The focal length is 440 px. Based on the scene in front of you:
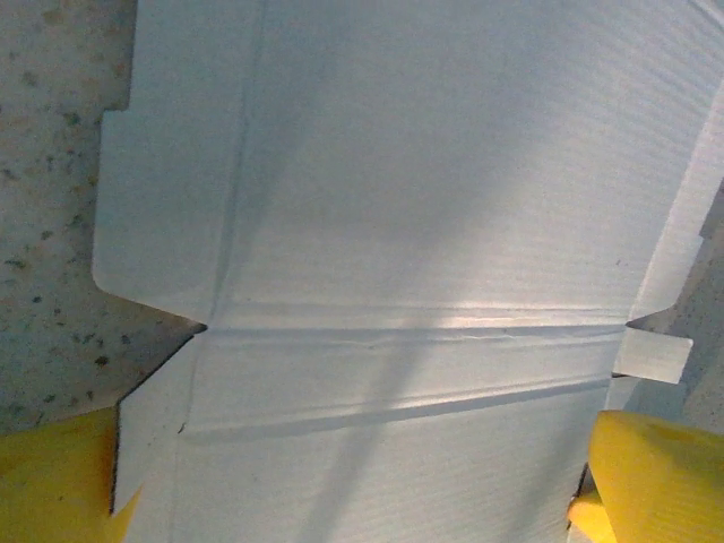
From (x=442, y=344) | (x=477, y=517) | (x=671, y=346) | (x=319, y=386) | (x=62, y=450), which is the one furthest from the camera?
(x=671, y=346)

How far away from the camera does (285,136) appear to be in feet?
0.35

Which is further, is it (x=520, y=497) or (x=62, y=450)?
(x=520, y=497)

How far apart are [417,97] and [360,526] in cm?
14.0

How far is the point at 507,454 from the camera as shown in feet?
0.60

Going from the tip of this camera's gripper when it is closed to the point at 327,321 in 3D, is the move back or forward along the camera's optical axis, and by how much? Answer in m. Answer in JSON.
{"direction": "forward", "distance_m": 0.032}

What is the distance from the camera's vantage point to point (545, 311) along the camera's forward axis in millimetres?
175

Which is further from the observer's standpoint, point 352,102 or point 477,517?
point 477,517

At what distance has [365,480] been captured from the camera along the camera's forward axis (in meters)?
0.15

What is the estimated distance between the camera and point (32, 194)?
85 millimetres

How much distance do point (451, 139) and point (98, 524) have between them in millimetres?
125

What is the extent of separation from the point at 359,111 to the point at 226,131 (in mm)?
35

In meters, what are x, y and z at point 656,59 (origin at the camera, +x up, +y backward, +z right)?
(0.085, -0.175, 0.118)

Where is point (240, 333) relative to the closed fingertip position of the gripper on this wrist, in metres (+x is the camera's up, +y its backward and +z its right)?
(0.018, -0.020, -0.032)

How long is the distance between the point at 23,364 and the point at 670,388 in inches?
11.62

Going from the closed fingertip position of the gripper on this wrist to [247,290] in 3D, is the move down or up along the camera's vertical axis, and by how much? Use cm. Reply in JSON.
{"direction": "up", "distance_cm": 2.9}

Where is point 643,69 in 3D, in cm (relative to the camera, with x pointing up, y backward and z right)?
(7.9, -17.2, 11.1)

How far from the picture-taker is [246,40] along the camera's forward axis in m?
0.10

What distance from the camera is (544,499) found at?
207 millimetres

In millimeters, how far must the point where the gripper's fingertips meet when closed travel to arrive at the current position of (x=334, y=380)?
39

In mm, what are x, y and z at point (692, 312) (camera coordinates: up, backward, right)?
(-23, -243, 185)

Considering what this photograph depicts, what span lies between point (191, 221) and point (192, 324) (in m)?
0.03

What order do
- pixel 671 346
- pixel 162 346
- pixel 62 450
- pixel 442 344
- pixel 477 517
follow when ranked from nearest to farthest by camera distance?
1. pixel 62 450
2. pixel 162 346
3. pixel 442 344
4. pixel 477 517
5. pixel 671 346

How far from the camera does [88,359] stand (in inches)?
3.81

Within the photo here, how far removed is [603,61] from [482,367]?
12.0 centimetres

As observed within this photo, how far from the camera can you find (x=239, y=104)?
100 mm
